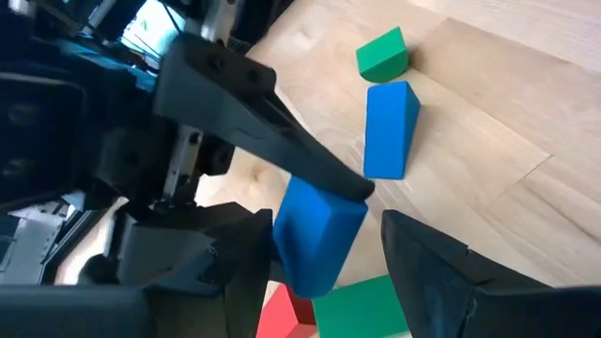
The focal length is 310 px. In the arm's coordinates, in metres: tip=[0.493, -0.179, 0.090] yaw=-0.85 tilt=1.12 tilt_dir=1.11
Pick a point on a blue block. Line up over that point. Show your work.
Blue block: at (317, 238)
Where the gripper would land: (330, 225)
Error right in the picture ≈ 0.003 m
Error up in the picture ≈ -0.010 m
Picture right, in the arm's axes = (cos(yaw), sin(yaw)) = (cos(-0.85), sin(-0.85)) = (0.660, -0.751)
Picture up, in the arm's axes = (-sin(yaw), cos(yaw)) = (0.751, 0.660)
Move = error right × picture right + error up × picture up = 0.003 × (0.660, -0.751) + (-0.010) × (0.751, 0.660) = (-0.006, -0.009) m
Goal = tip + move = (0.493, -0.179) + (-0.006, -0.009) = (0.487, -0.188) m
Distance to move = √((-0.006)² + (-0.009)²) = 0.011 m
Already lined up (within 0.02 m)? 0.011 < 0.02, so yes
